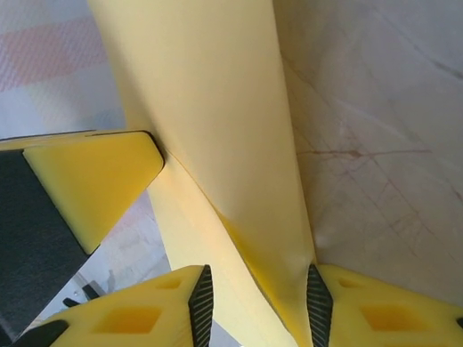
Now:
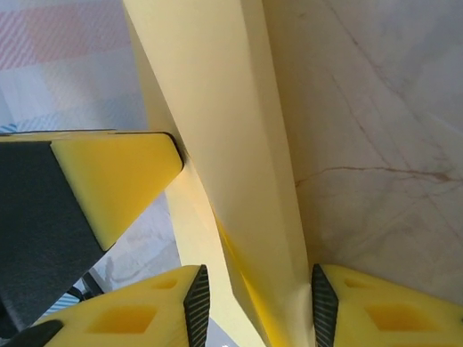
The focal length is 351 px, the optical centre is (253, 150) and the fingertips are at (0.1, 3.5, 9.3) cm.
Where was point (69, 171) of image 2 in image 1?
[45, 178]
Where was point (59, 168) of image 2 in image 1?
[34, 176]
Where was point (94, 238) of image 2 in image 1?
[77, 243]
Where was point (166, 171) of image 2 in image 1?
[147, 169]
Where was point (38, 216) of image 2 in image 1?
[17, 229]
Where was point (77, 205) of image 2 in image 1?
[56, 211]
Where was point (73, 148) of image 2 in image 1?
[47, 154]
